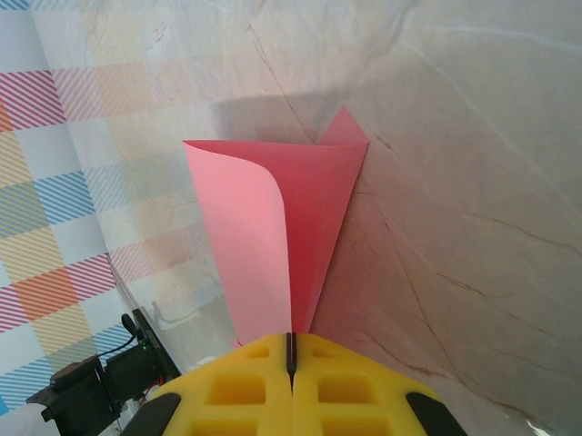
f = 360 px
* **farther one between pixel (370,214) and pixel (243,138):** pixel (243,138)
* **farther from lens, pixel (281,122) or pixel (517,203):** pixel (281,122)
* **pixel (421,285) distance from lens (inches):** 3
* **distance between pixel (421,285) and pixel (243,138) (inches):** 3
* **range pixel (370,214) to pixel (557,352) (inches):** 2
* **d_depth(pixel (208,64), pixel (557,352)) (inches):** 3
